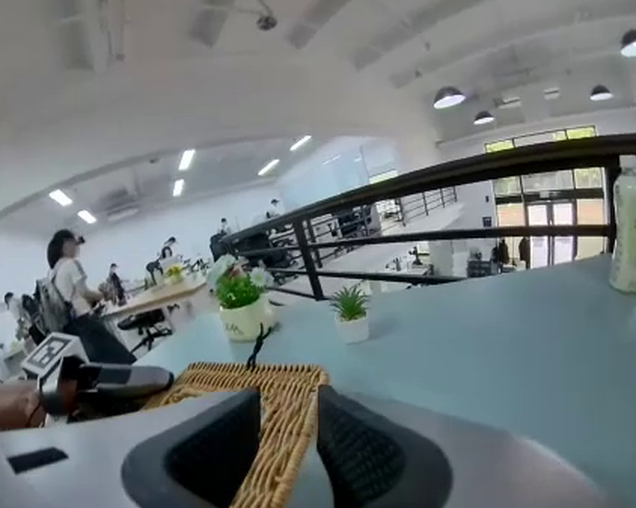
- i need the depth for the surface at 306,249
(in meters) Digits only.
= 1.440
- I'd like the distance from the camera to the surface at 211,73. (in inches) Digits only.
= 90.5
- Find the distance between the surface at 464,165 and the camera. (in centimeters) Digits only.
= 61.8
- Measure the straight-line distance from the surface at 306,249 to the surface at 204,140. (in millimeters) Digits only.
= 1935
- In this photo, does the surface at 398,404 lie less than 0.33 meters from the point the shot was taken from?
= yes
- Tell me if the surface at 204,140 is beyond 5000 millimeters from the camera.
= no
